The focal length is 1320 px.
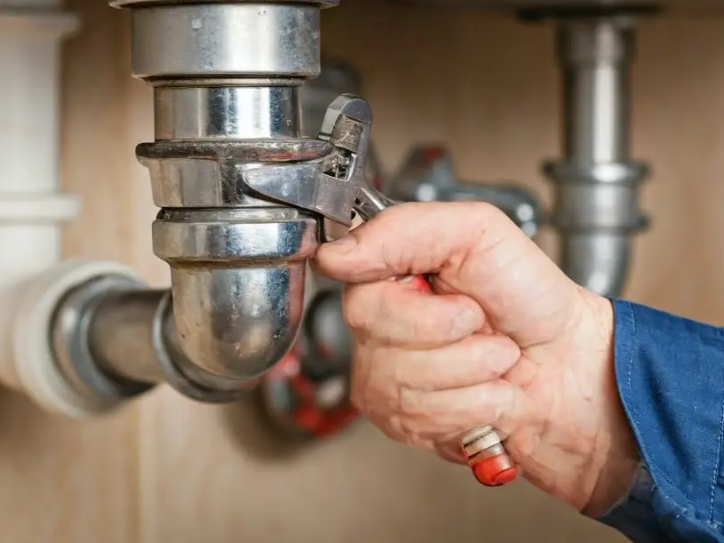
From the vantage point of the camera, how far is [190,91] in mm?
454

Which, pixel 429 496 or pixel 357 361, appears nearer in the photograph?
pixel 357 361

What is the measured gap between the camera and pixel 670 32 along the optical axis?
1092 millimetres

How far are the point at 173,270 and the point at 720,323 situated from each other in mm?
781

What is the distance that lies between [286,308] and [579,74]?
0.41 m

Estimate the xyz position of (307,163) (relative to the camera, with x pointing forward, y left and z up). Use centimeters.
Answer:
(46, 2, 4)

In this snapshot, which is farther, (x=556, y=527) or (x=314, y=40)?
(x=556, y=527)

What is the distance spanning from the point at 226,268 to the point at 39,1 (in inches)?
11.1

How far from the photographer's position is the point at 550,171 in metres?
0.83

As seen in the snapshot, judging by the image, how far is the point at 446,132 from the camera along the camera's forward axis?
96cm

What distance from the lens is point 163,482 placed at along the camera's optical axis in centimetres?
84

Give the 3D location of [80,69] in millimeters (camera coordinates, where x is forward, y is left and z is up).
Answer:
(783, 166, 119)

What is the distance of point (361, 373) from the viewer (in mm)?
569

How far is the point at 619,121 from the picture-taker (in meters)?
0.82

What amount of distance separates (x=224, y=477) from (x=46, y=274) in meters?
0.25

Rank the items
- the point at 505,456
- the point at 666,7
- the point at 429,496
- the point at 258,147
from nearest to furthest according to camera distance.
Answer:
the point at 258,147
the point at 505,456
the point at 666,7
the point at 429,496

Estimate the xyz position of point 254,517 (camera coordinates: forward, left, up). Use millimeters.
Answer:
(883, 71, -164)

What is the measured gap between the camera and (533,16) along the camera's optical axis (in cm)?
80

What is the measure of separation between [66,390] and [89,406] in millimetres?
14

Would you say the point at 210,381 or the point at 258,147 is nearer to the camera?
the point at 258,147

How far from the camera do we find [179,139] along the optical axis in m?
0.46

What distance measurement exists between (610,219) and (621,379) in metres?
0.29

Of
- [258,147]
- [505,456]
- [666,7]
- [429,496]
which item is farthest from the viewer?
[429,496]
